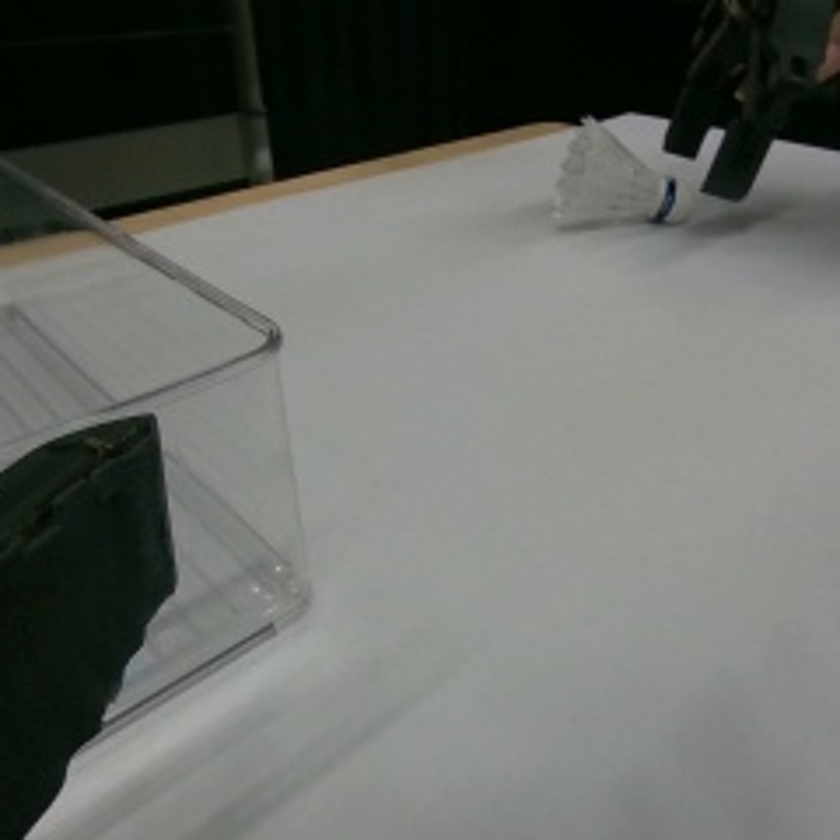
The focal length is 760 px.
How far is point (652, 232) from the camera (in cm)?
43.4
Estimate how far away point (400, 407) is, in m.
0.28
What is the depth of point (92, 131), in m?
1.64
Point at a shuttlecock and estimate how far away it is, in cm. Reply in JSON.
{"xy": [614, 180], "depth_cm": 42.1}
